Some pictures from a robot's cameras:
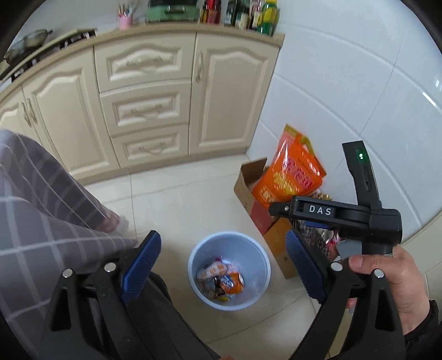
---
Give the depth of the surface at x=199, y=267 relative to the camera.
The camera sees the surface at x=199, y=267 at a depth of 61.0 cm.
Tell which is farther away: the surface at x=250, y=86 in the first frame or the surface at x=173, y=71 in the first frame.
Of the surface at x=250, y=86 in the first frame and the surface at x=173, y=71 in the first frame, the camera is farther from the surface at x=250, y=86 in the first frame.
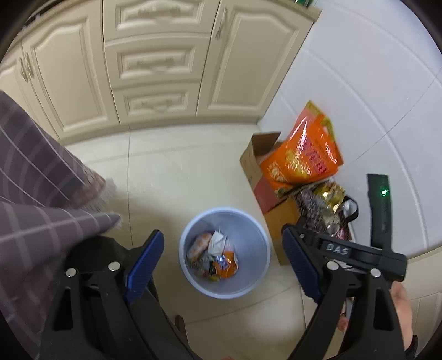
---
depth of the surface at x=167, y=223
The surface at x=167, y=223 appears at a camera distance of 66.6 cm.
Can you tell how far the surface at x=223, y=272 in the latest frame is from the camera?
The distance from the camera to the surface at x=223, y=272 in the latest frame is 57.0 cm.
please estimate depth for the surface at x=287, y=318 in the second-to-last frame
The surface at x=287, y=318 in the second-to-last frame has a depth from the camera of 56.3 cm.
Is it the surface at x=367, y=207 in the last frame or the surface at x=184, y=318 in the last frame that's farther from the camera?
In terms of distance to the camera, between the surface at x=367, y=207 in the last frame and the surface at x=184, y=318 in the last frame the larger belongs to the surface at x=184, y=318 in the last frame.
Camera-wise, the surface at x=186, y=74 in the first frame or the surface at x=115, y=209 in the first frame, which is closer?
From the camera's viewpoint, the closer of the surface at x=186, y=74 in the first frame and the surface at x=115, y=209 in the first frame is the surface at x=186, y=74 in the first frame.
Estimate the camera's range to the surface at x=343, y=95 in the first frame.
Relative to the camera, the surface at x=343, y=95 in the first frame sits at a depth of 42.5 cm.
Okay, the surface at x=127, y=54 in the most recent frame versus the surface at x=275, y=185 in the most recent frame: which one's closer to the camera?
From the camera's viewpoint, the closer of the surface at x=127, y=54 in the most recent frame and the surface at x=275, y=185 in the most recent frame is the surface at x=127, y=54 in the most recent frame.
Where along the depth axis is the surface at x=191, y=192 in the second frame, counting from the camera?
Along the camera's viewing axis, the surface at x=191, y=192 in the second frame is 74.9 cm out.
